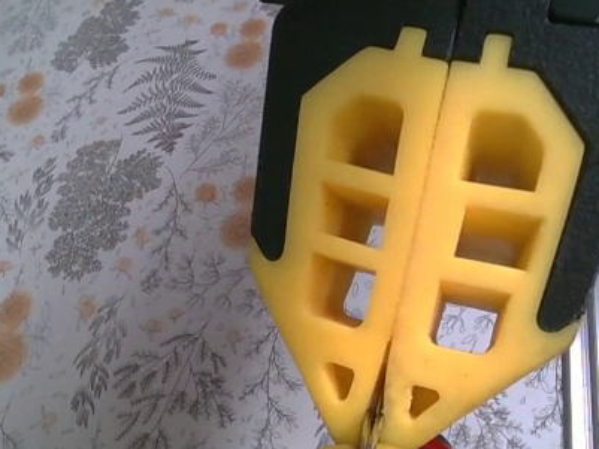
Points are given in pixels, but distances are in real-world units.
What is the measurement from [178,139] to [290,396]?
0.282 metres

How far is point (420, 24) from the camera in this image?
3.19 inches

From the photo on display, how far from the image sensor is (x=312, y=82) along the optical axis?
0.087 meters

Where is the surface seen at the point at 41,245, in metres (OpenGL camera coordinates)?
(-0.229, -0.019, -0.536)

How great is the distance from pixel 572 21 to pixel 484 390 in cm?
5.2

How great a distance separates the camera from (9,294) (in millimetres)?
513

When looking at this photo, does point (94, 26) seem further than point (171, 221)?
Yes

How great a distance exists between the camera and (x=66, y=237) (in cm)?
53.5

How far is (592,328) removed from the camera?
1.283 feet

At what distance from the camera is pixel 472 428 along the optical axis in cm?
37.2

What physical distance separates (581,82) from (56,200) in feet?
1.821

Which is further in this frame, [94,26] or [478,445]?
[94,26]

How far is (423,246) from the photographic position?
0.083 meters

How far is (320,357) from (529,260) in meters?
0.035

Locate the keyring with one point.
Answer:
(371, 440)

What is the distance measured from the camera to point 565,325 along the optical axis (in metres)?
0.078

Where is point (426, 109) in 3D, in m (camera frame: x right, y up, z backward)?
(0.018, 0.016, -0.081)

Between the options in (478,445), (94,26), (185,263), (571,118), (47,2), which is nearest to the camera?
(571,118)
